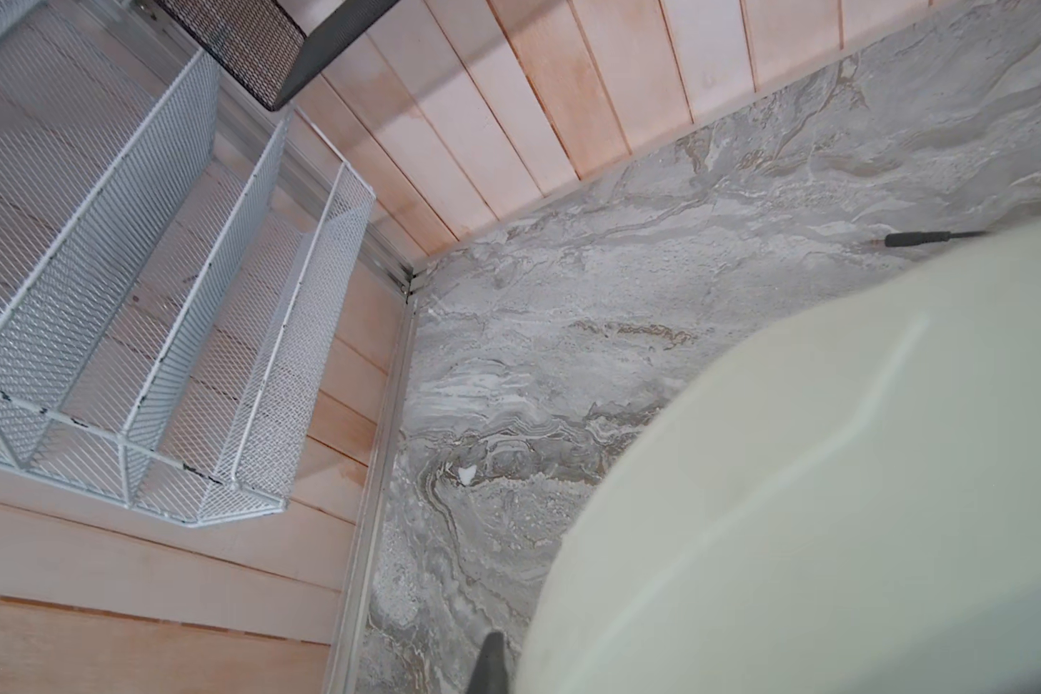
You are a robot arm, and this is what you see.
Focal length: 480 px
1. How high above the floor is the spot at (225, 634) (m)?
It's 0.07 meters up.
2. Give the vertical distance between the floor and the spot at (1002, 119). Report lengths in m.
It's 0.00 meters up.
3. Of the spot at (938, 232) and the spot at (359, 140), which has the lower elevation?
It's the spot at (938, 232).
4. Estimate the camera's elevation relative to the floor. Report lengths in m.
The camera is at 0.33 meters.
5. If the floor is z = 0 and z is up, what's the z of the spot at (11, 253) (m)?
Its height is 0.32 meters.
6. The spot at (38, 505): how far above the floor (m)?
It's 0.23 meters up.
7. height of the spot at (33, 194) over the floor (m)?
It's 0.33 meters up.
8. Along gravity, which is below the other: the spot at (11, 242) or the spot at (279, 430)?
The spot at (279, 430) is lower.
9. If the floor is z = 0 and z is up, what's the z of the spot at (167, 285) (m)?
Its height is 0.23 meters.
